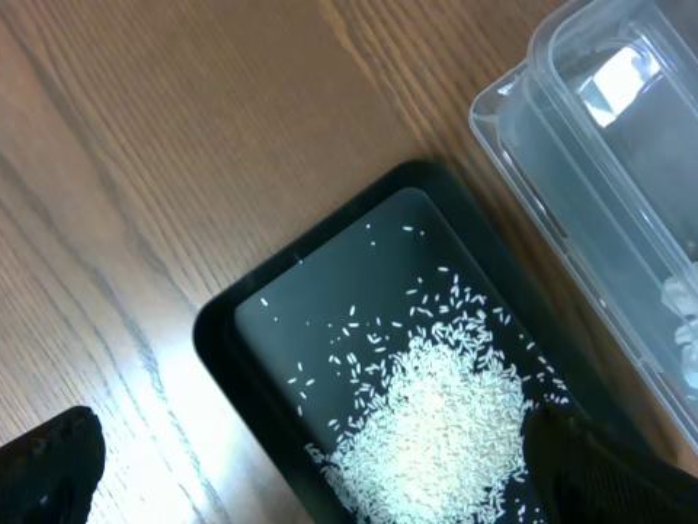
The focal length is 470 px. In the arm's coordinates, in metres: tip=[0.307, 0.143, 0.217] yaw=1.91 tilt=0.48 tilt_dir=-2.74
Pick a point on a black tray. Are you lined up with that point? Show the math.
Black tray: at (271, 325)
Spot straight below the gripper: (318, 321)
Error right in the picture ≈ -0.033 m
Error up in the picture ≈ -0.003 m
Picture right, in the arm's axes = (cos(yaw), sin(yaw)) = (cos(1.91), sin(1.91)) = (-0.333, 0.943)
Picture up, in the arm's axes = (-sin(yaw), cos(yaw)) = (-0.943, -0.333)
Move = error right × picture right + error up × picture up = -0.033 × (-0.333, 0.943) + (-0.003) × (-0.943, -0.333) = (0.014, -0.030) m
Goal = tip + move = (0.307, 0.143) + (0.014, -0.030) = (0.321, 0.113) m
Distance to move = √(0.014² + (-0.030)²) = 0.033 m
Lined up (within 0.02 m)? 0.033 ≥ 0.02, so no
